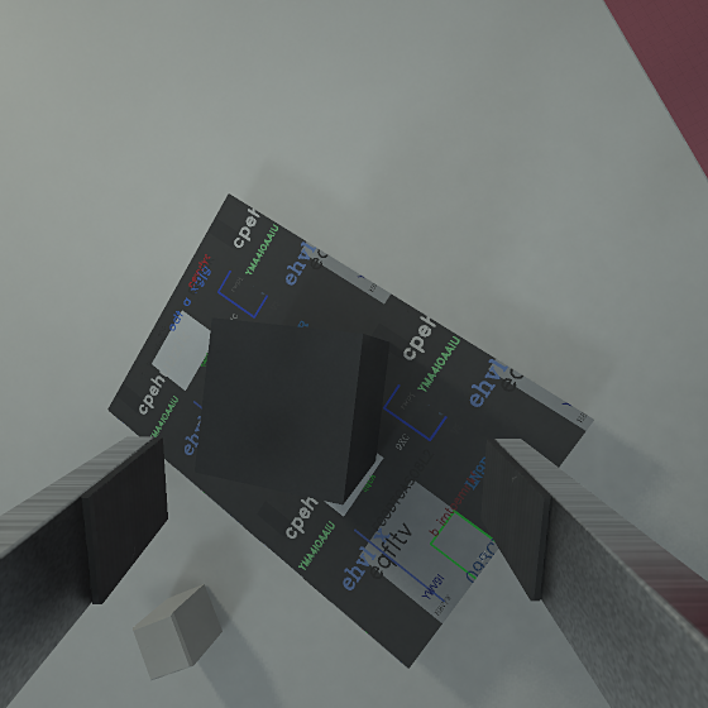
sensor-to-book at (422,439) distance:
16.6 cm
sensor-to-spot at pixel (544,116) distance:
17.2 cm
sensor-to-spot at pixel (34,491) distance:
24.0 cm
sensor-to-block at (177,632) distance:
18.3 cm
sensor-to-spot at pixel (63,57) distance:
24.1 cm
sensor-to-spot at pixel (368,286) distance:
17.3 cm
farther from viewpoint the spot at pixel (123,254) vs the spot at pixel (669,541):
the spot at pixel (123,254)
